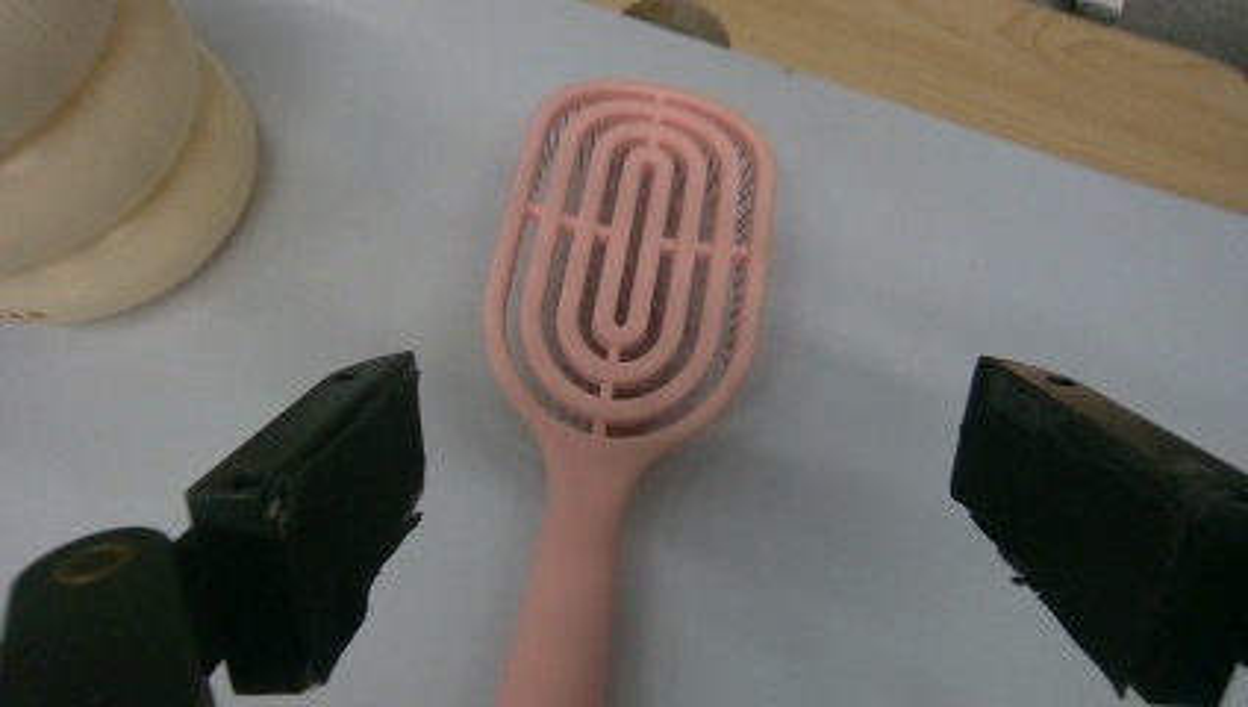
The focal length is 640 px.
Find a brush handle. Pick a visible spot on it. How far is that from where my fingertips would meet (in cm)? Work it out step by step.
Where the fingertips would meet: pixel (673, 390), depth ~ 11.2 cm
Brush handle: pixel (560, 646), depth ~ 14.8 cm
Ahead = object depth - fingertip depth = 14.8 - 11.2 = 3.6 cm
Right of the fingertips ~ -2.3 cm
Down from the fingertips ~ 6.2 cm
Distance = sqrt(ahead**2 + right**2 + down**2) = sqrt(3.6**2 + (-2.3)**2 + 6.2**2) = 7.5 cm
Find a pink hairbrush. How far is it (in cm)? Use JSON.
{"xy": [631, 257], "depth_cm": 17.9}
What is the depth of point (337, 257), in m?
0.203
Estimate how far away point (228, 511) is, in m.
0.060
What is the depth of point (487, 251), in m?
0.207
